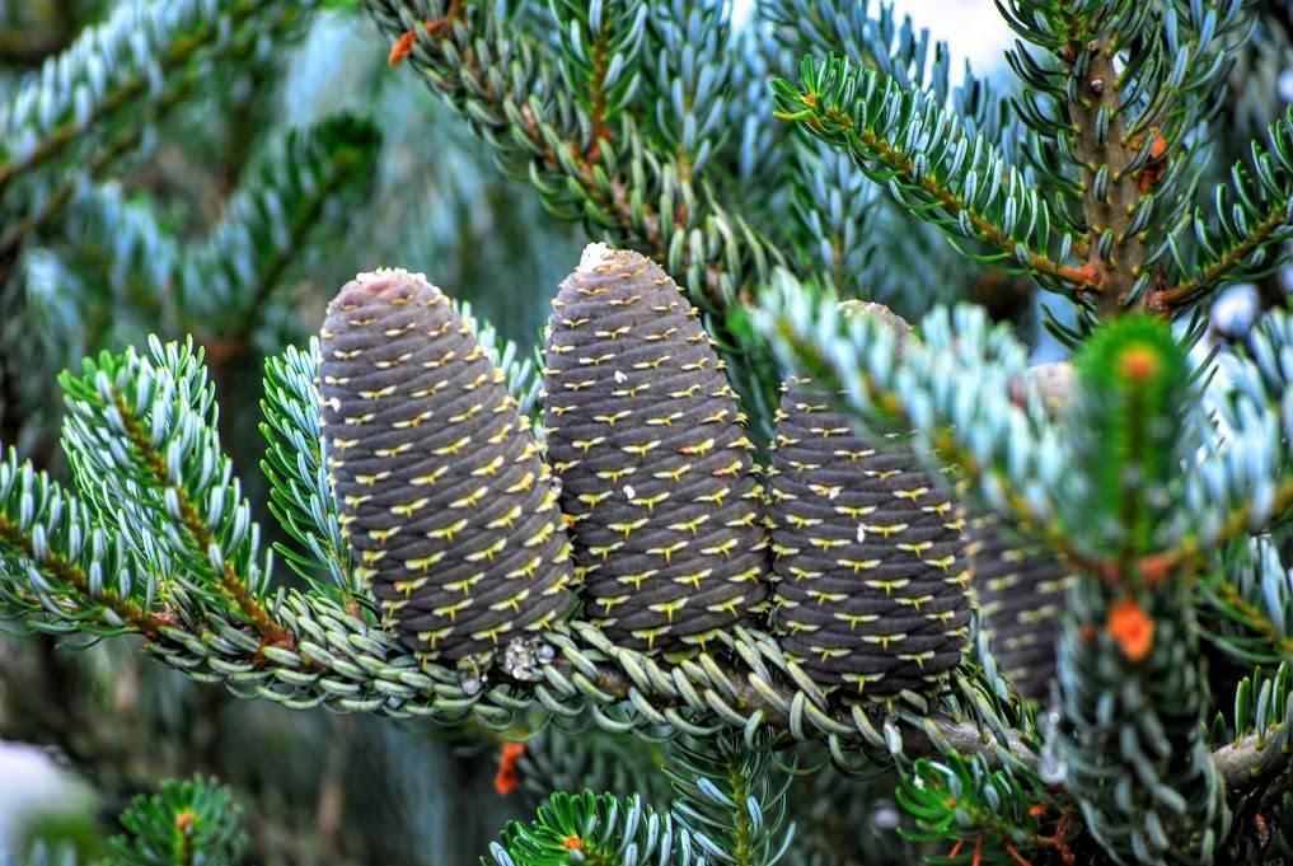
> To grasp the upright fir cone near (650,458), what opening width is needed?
2.8 cm
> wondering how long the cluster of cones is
10.4 cm
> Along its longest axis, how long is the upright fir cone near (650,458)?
6.1 cm
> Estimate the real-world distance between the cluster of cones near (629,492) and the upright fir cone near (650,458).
0.6 cm
